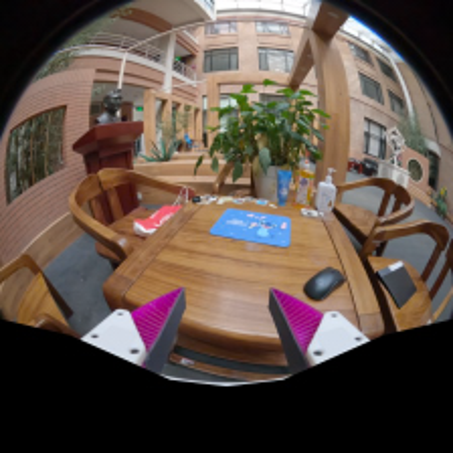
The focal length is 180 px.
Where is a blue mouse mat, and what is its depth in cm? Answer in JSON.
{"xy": [253, 229], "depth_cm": 59.1}
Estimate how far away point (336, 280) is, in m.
0.337
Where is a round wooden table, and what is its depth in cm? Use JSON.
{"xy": [213, 274], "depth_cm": 41.0}
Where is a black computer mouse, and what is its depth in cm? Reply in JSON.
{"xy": [324, 284], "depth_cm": 33.3}
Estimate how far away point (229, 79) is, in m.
3.642
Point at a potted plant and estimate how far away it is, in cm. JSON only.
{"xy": [263, 132], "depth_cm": 103.5}
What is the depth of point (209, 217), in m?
0.673
